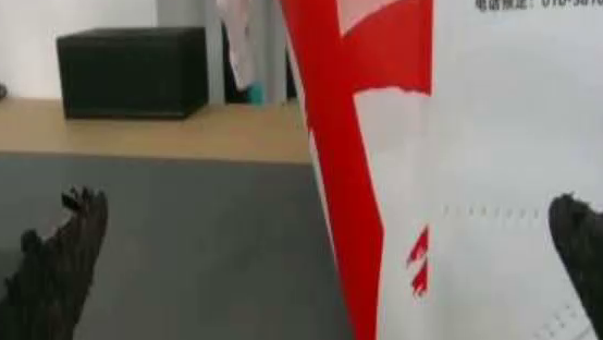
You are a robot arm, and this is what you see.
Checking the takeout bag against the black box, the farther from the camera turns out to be the black box.
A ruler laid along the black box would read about 22.5 centimeters.
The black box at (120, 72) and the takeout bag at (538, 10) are 68.6 centimeters apart.
